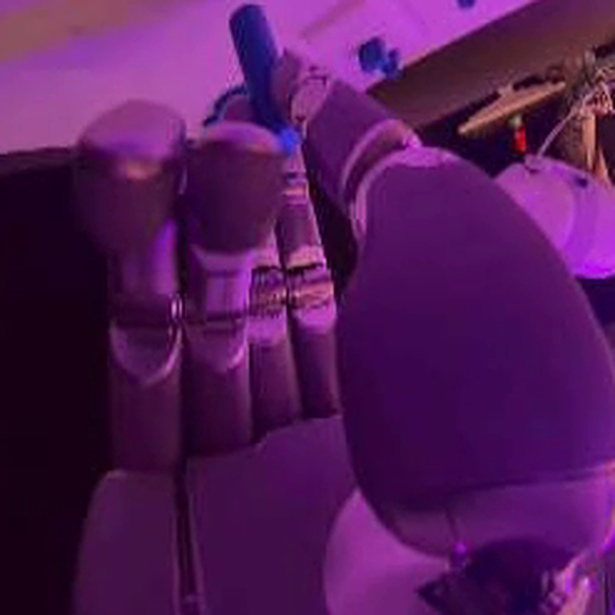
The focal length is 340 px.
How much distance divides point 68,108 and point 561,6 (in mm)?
471

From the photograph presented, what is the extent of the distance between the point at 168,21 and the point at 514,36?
39.3cm

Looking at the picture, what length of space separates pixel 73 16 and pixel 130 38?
1.40 inches

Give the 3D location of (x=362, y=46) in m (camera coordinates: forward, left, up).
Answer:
(0.223, -0.039, 0.162)

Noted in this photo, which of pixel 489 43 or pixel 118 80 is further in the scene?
pixel 489 43

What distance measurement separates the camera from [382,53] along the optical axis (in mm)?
217

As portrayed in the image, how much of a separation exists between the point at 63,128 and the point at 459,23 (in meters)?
0.329

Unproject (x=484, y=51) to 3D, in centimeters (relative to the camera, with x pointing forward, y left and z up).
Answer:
(32.6, -22.0, 25.3)

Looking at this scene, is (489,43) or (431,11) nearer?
(431,11)

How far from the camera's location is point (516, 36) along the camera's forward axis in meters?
0.297

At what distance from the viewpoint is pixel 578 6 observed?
0.781 ft

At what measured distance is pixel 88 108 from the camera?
0.576ft

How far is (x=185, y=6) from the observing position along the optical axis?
5.21 inches

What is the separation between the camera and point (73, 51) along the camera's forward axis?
0.124 meters

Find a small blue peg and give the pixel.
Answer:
(255,38)

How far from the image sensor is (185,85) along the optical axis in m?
0.206

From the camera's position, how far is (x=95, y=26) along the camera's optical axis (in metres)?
0.119

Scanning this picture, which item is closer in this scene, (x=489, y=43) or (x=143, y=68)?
(x=143, y=68)
